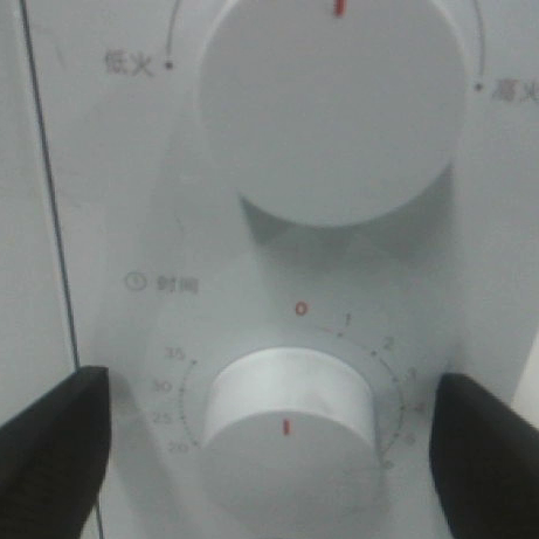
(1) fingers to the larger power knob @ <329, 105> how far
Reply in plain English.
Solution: Straight-line range from the fingertips to the larger power knob @ <329, 105>: 0.071m.
